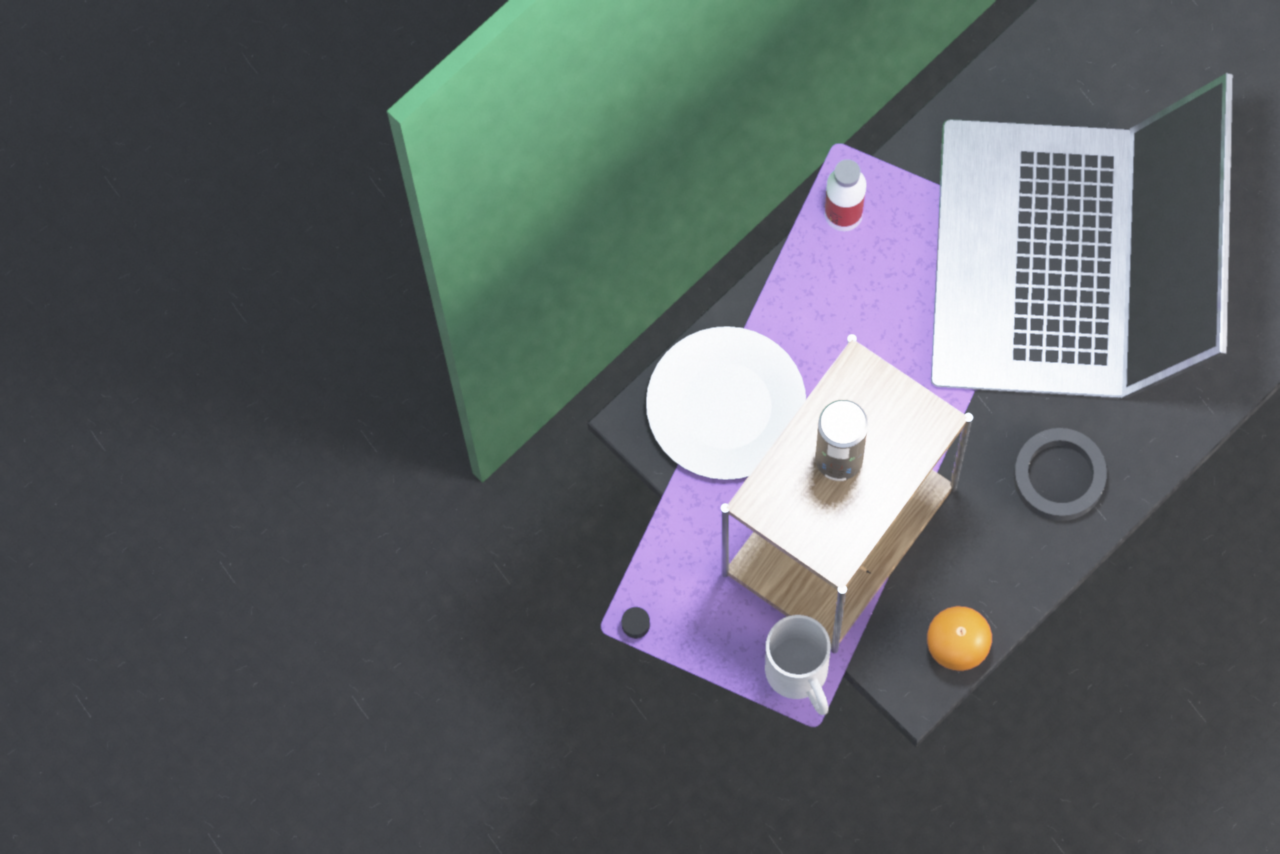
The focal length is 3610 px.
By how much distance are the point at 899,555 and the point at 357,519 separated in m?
1.142

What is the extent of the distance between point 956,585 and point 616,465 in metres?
1.005

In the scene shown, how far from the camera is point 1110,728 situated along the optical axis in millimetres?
4950

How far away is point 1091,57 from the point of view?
14.270ft

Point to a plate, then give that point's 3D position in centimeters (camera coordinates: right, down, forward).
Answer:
(723, 400), at (9.8, -3.1, 422.8)

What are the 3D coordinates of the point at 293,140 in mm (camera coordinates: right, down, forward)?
(-502, -415, 5230)

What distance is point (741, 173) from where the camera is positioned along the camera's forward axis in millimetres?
4916

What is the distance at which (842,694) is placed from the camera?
16.313ft

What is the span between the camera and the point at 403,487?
507.3 cm

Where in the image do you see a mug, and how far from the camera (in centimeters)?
(798, 659), 413.5 centimeters

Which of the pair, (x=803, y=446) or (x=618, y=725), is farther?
(x=618, y=725)

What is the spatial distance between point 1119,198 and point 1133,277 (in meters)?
0.107

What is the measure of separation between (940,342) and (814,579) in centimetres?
32.5

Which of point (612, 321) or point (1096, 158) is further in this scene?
point (612, 321)

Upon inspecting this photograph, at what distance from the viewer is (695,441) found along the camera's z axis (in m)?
4.212

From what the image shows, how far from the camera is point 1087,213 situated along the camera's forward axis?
427.8 cm

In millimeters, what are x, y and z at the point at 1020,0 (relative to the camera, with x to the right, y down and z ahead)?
(556, -623, 5269)

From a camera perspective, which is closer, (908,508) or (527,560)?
(908,508)

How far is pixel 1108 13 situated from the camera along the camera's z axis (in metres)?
4.366
